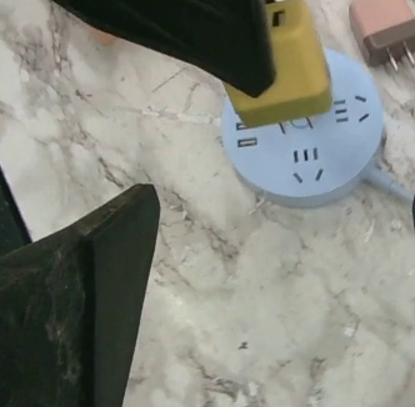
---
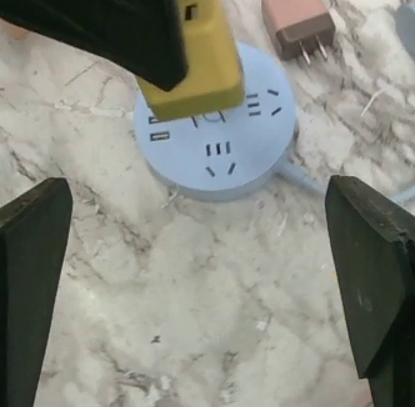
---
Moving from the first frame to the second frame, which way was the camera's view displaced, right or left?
right
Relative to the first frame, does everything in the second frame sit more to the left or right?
left
